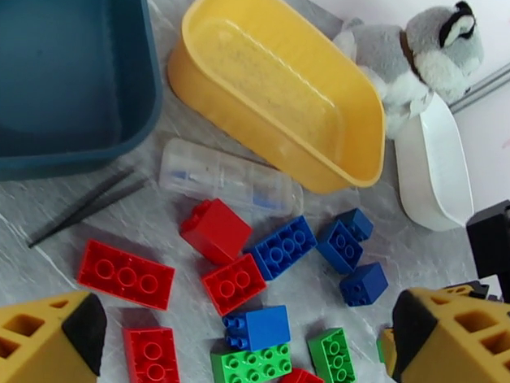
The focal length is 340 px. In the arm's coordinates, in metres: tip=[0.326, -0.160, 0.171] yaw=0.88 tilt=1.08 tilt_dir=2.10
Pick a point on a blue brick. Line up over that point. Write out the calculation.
Blue brick: at (257, 328)
Spot straight below the gripper: (126, 305)
Gap right in the picture ≈ 0.091 m
Gap up in the picture ≈ -0.011 m
Picture right, in the arm's axes = (cos(yaw), sin(yaw)) = (cos(0.88), sin(0.88)) = (0.637, 0.771)
Picture up, in the arm's axes = (-sin(yaw), cos(yaw)) = (-0.771, 0.637)
Move = gap right × picture right + gap up × picture up = 0.091 × (0.637, 0.771) + (-0.011) × (-0.771, 0.637) = (0.066, 0.063) m
Goal = tip + move = (0.326, -0.160) + (0.066, 0.063) = (0.392, -0.097) m
Length of the move = √(0.066² + 0.063²) = 0.091 m
Lined up before moving (within 0.02 m)? 0.091 ≥ 0.02, so no
